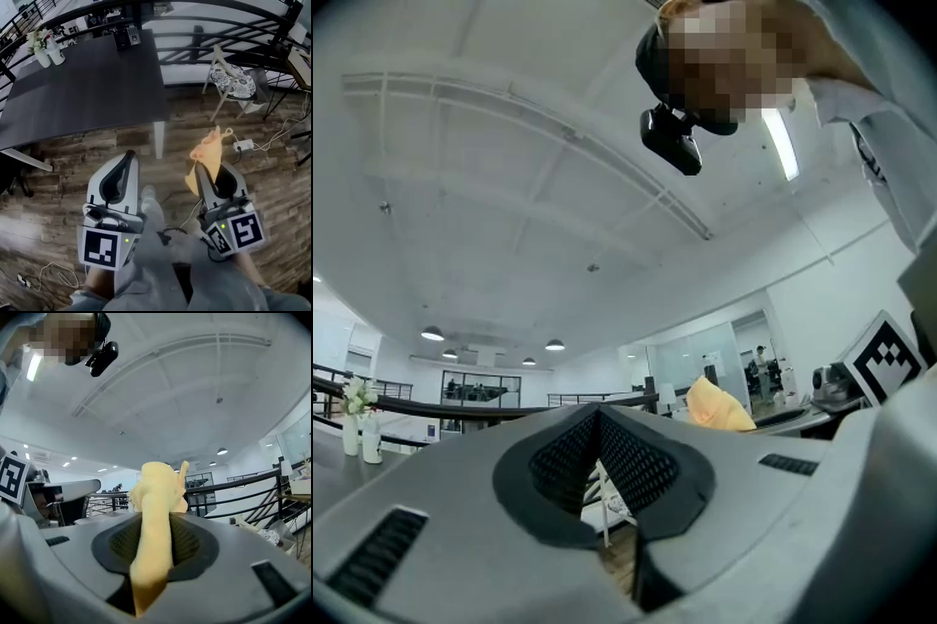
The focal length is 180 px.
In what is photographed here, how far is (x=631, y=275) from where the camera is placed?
167.12 inches

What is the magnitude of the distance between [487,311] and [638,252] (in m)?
4.239

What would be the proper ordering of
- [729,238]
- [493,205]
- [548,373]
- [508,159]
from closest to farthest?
[508,159] → [493,205] → [729,238] → [548,373]

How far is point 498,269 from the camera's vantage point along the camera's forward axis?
3188 mm

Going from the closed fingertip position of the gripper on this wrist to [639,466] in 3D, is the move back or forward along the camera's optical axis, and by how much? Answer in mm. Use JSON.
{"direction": "back", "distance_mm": 49}

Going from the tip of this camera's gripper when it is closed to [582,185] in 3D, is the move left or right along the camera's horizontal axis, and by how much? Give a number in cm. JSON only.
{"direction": "left", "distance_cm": 53.8}

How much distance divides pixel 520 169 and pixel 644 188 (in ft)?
5.355

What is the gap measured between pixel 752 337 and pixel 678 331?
83.82 inches

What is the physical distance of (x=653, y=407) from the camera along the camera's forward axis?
67.90 inches

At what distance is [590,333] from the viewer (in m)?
5.064

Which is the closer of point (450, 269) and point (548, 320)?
point (450, 269)

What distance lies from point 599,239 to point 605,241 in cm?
11.8

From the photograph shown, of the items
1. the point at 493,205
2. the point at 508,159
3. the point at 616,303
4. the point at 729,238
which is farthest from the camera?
the point at 616,303

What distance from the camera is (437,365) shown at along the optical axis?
423.0 cm

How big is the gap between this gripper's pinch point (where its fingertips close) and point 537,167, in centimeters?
277.5

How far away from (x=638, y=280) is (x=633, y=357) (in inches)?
109.60

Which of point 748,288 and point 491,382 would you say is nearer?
point 748,288

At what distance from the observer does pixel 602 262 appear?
12.091 feet

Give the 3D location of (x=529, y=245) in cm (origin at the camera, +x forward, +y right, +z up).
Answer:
(288.5, -168.2, 119.8)

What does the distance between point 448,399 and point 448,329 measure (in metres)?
2.446

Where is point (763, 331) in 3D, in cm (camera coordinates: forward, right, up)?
(453.4, 381.4, -51.8)

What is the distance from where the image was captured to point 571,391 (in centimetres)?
581.8

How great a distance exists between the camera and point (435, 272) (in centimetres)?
261.6

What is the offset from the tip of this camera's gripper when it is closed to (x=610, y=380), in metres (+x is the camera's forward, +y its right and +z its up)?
(4.746, -0.352, -1.842)

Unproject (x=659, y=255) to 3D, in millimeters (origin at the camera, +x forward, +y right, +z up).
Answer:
(3835, 754, 1205)

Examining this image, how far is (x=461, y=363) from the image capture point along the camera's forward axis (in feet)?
15.368
